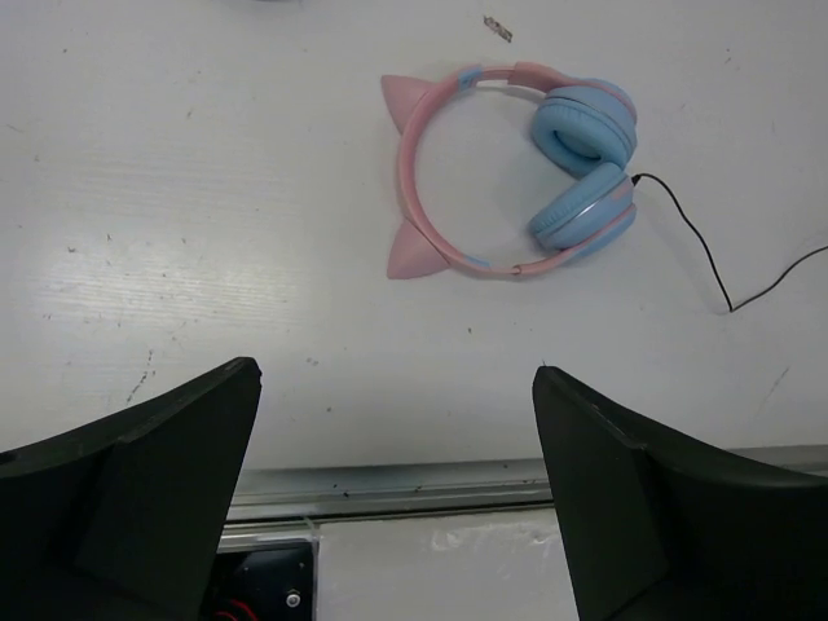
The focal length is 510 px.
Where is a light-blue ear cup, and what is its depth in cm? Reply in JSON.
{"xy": [599, 197], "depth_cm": 38.5}
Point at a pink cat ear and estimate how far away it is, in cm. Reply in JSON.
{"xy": [404, 91], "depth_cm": 42.8}
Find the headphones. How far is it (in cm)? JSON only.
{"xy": [585, 119], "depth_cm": 39.2}
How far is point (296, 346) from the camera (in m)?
0.399
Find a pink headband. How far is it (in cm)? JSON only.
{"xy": [421, 251], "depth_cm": 42.6}
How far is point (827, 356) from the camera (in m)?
0.539
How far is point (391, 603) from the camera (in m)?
0.405
